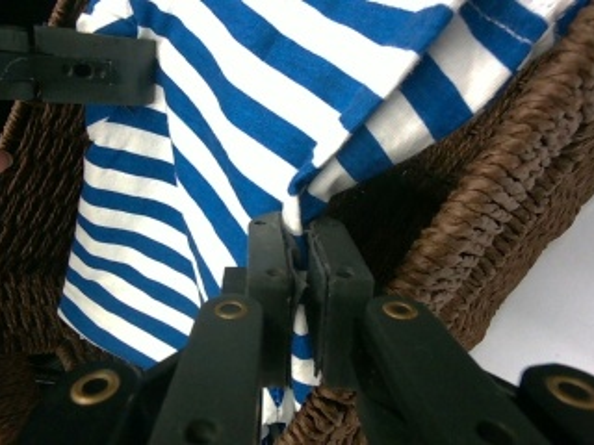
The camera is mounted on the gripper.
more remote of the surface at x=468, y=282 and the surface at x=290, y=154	the surface at x=468, y=282
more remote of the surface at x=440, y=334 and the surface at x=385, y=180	the surface at x=385, y=180
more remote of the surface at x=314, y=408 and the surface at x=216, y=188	the surface at x=216, y=188
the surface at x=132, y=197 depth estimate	16.5cm
